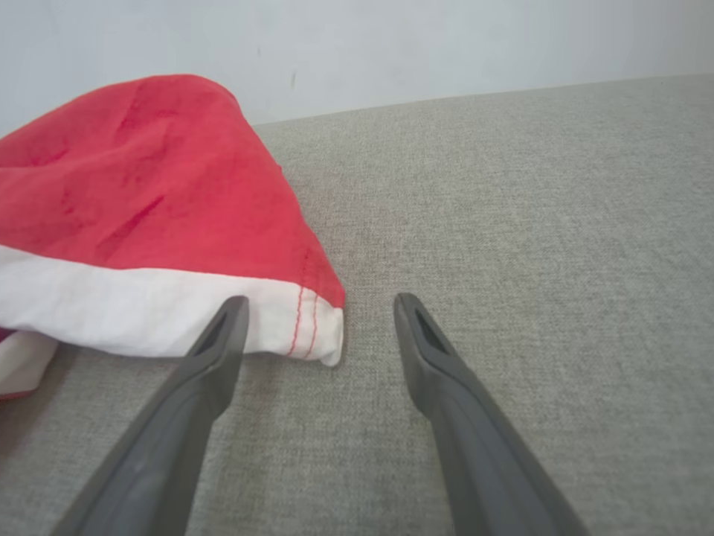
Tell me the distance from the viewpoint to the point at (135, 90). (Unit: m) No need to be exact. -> 0.15m.
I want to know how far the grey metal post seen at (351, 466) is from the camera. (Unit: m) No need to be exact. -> This image doesn't seem to have a grey metal post in it.
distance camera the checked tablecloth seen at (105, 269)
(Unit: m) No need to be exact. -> I don't see the checked tablecloth anywhere in the frame.
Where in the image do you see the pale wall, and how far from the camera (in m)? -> (378, 36), 0.43m
